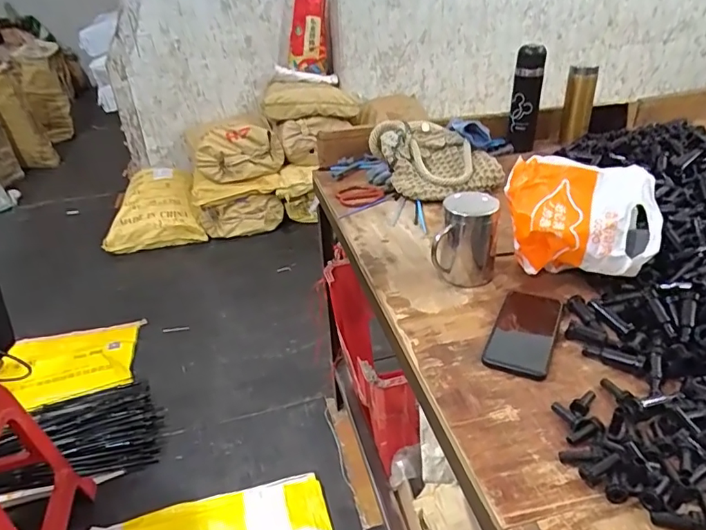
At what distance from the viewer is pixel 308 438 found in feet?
4.604

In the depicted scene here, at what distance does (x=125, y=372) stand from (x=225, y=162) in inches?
37.53

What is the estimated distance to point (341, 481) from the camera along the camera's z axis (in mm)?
1318

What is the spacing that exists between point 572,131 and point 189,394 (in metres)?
1.335

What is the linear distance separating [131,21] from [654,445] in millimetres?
2475

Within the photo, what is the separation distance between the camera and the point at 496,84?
260.4 cm

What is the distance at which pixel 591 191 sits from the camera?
2.257 ft

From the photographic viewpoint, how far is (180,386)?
1644mm

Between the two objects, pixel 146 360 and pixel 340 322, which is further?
pixel 146 360

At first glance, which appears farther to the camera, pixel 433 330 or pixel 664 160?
pixel 664 160

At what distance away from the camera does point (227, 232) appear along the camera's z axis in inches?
91.02

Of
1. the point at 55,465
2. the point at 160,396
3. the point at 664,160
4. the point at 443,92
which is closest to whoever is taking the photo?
the point at 664,160

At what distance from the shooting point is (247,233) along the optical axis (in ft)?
7.656

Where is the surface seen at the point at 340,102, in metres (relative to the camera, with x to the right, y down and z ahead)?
(-0.055, -0.709, 2.219)

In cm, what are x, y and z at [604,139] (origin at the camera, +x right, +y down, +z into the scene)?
(53.6, -26.7, 108.1)

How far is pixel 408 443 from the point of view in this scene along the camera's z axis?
1.117 meters

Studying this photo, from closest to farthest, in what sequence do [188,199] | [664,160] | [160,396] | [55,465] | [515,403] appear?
[515,403]
[664,160]
[55,465]
[160,396]
[188,199]

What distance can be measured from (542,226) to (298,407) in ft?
3.334

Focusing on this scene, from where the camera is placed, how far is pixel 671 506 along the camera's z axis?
43.0cm

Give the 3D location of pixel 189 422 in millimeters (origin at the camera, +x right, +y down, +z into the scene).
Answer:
(-504, 482, 1558)

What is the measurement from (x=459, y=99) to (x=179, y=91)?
1.340m

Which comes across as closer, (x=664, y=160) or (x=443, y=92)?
(x=664, y=160)

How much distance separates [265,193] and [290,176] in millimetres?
137
